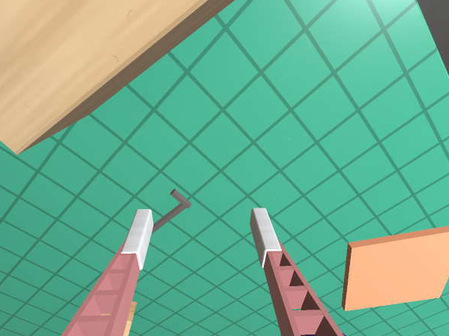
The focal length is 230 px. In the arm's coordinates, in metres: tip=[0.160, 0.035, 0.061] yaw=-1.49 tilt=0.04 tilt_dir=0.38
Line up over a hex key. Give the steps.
Hex key: pixel (174, 211)
Spot straight below the gripper: (202, 183)
Offset right in the picture: about -0.023 m
Offset up in the picture: about -0.024 m
Picture right, in the arm's axes = (cos(yaw), sin(yaw)) = (cos(-1.49), sin(-1.49)) = (0.081, -0.997)
Picture up, in the arm's axes = (-sin(yaw), cos(yaw)) = (0.997, 0.081)
Move = offset right * picture right + offset up * picture up = -0.023 * (0.081, -0.997) + (-0.024) * (0.997, 0.081) = (-0.026, 0.021) m
Target = tip + move = (0.160, 0.035) + (-0.026, 0.021) = (0.134, 0.056) m
Distance to move = sqrt((-0.026)^2 + 0.021^2) = 0.033 m
Lined up before moving (within 0.02 m)? 0.033 >= 0.02, so no
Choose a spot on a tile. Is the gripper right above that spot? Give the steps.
Tile: pixel (397, 269)
Spot straight below the gripper: (202, 183)
Offset right in the picture: about 0.195 m
Offset up in the picture: about -0.094 m
Picture right, in the arm's axes = (cos(yaw), sin(yaw)) = (cos(-1.49), sin(-1.49)) = (0.081, -0.997)
Picture up, in the arm's axes = (-sin(yaw), cos(yaw)) = (0.997, 0.081)
Move = offset right * picture right + offset up * picture up = 0.195 * (0.081, -0.997) + (-0.094) * (0.997, 0.081) = (-0.078, -0.202) m
Target = tip + move = (0.160, 0.035) + (-0.078, -0.202) = (0.082, -0.167) m
Distance to move = sqrt((-0.078)^2 + (-0.202)^2) = 0.217 m
Lined up (within 0.02 m)? 0.217 >= 0.02, so no
